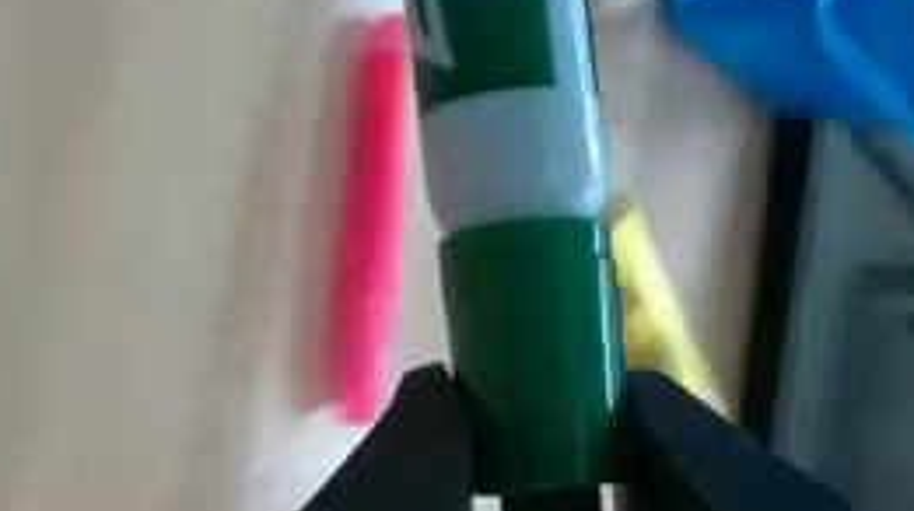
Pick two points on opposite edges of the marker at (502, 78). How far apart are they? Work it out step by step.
Actual size ~ 1.6 cm
Opposite edges: (415, 90), (592, 66)
Apparent size = sqrt((592 - 415)**2 + (90 - 66)**2) = 179 px
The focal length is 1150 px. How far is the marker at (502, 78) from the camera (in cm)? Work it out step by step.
Distance from the camera = focal length * actual size / apparent size = 1150 * 1.6 / 179 = 10.3 cm
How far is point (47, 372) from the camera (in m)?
0.189
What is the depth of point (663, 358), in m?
0.336
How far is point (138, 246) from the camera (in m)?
0.203
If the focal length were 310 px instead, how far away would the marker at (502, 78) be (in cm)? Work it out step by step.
Distance from the camera = focal length * actual size / apparent size = 310 * 1.6 / 179 = 2.8 cm
